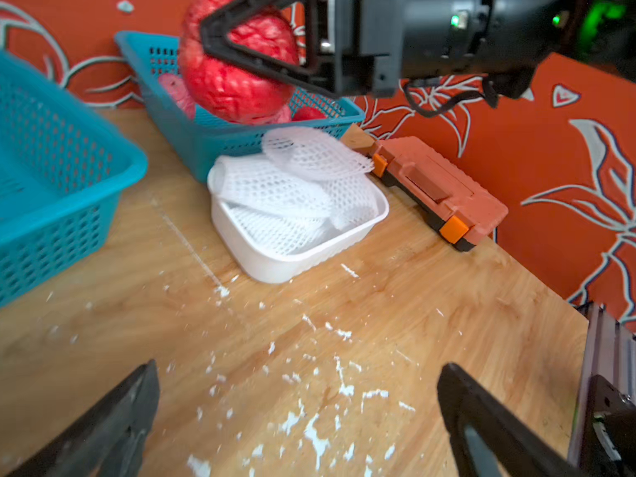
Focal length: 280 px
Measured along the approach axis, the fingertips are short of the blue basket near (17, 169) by 24.8 cm.
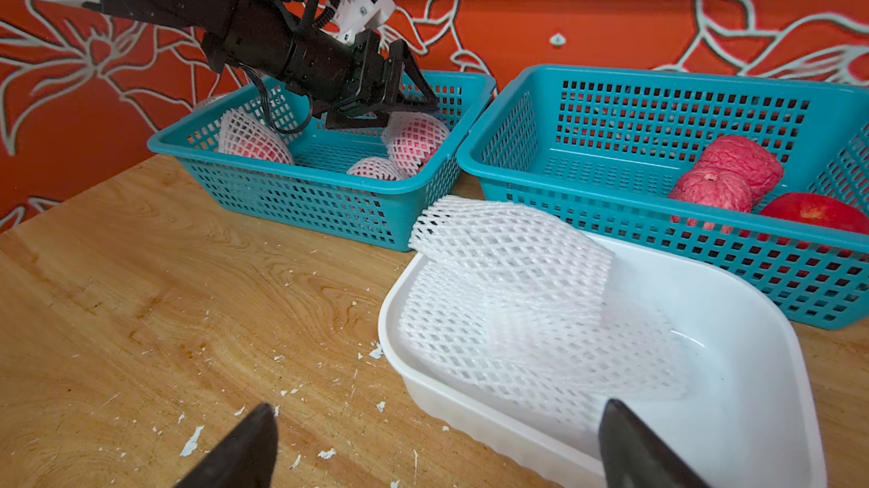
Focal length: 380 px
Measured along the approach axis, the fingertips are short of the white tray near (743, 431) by 9.3 cm.
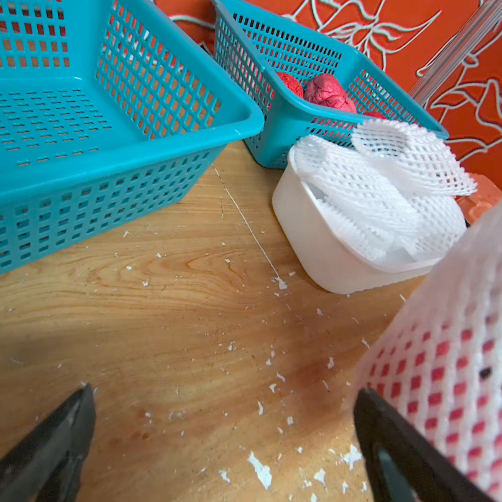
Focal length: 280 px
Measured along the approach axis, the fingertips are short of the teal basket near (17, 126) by 21.0 cm.
